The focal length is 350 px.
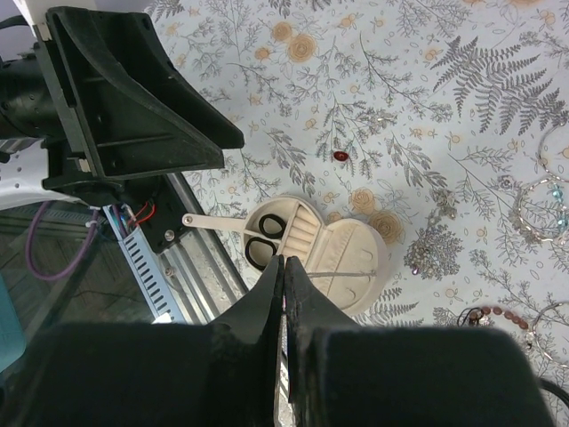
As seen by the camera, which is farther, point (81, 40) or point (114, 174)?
point (114, 174)

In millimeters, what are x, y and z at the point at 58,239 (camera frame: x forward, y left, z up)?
(1016, 676, -65)

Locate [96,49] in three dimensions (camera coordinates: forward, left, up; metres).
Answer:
(0.201, 0.112, 0.098)

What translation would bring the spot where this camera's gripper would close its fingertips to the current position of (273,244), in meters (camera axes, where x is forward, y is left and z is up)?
(0.258, 0.016, -0.012)

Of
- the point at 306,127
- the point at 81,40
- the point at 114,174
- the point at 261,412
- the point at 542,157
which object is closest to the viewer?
the point at 261,412

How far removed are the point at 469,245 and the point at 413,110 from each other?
16.6 centimetres

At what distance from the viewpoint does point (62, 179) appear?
367 millimetres

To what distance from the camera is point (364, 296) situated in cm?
32.8

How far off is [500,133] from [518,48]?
99mm

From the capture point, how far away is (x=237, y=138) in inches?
10.30

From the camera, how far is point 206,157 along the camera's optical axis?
226mm

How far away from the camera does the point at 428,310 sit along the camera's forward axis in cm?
37.7

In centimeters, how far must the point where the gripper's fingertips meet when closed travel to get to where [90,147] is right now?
15.7

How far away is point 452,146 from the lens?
0.389m

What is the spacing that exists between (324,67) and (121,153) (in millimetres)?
307

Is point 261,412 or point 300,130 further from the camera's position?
point 300,130

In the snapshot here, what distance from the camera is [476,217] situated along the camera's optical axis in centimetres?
37.3

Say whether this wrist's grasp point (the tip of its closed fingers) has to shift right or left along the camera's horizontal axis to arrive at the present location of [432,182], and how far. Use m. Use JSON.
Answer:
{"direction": "right", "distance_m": 0.164}

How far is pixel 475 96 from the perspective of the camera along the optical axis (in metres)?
0.388

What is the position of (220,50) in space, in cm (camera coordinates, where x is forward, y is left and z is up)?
(50.0, 9.8, 24.2)

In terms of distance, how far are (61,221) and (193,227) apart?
28.94 inches

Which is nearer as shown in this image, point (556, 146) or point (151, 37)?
point (151, 37)

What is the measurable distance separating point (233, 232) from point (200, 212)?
2.32 inches

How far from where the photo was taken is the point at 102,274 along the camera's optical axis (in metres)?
0.909

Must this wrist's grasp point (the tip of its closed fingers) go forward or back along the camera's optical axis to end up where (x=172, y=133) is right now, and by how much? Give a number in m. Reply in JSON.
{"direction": "forward", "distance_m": 0.072}

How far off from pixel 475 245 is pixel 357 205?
13.3 cm

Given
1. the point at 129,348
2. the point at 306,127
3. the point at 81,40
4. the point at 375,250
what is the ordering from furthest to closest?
1. the point at 306,127
2. the point at 375,250
3. the point at 81,40
4. the point at 129,348
